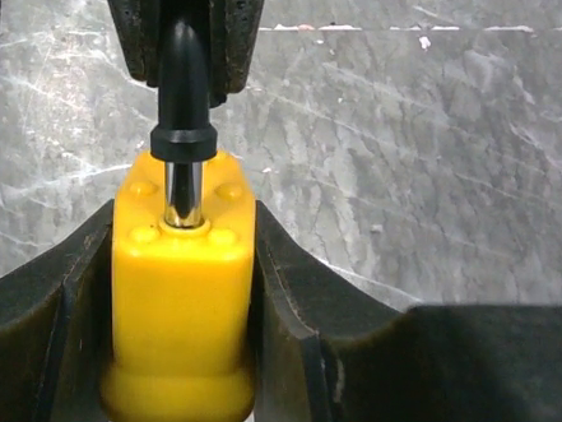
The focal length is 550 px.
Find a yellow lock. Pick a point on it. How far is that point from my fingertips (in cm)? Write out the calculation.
Where the fingertips would meet: pixel (184, 212), depth ≈ 14.9 cm
Yellow lock: pixel (179, 381), depth ≈ 9.6 cm
Forward = object depth - fingertip depth = 9.6 - 14.9 = -5.3 cm
Right of the fingertips ≈ 0.1 cm
Down from the fingertips ≈ 2.3 cm
Total distance = √(forward² + right² + down²) = √((-5.3)² + 0.1² + 2.3²) = 5.8 cm
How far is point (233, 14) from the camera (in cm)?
7.7
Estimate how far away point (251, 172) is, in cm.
31.6
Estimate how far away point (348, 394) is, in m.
0.051
